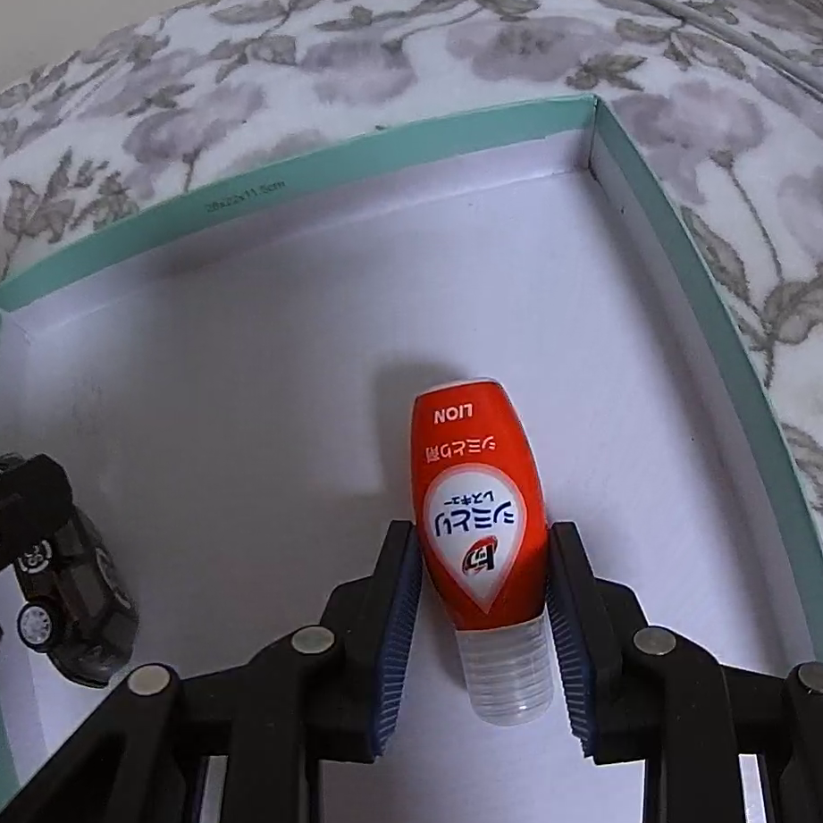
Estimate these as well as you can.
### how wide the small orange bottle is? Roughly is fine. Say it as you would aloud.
Twenty-five millimetres.

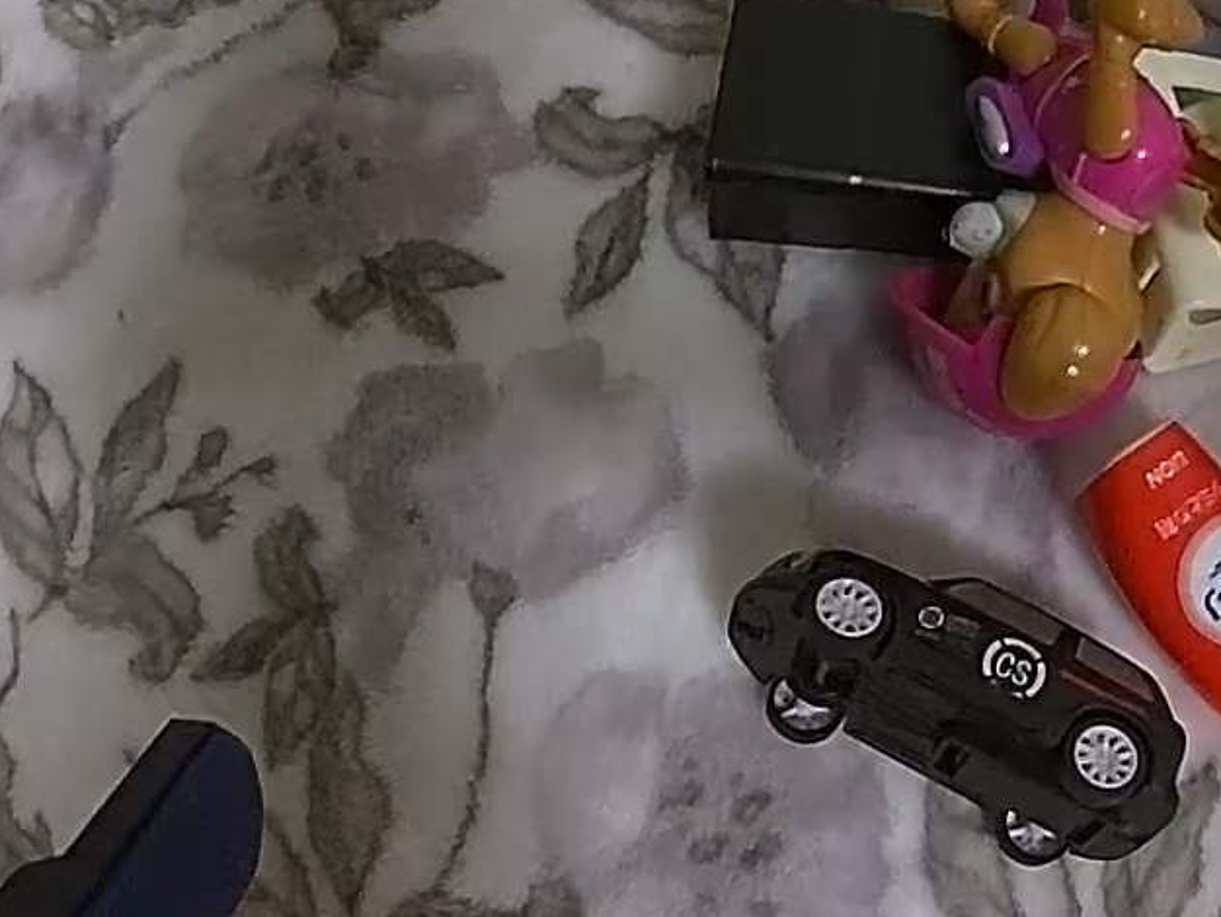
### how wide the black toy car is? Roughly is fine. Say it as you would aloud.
Thirty-one millimetres.

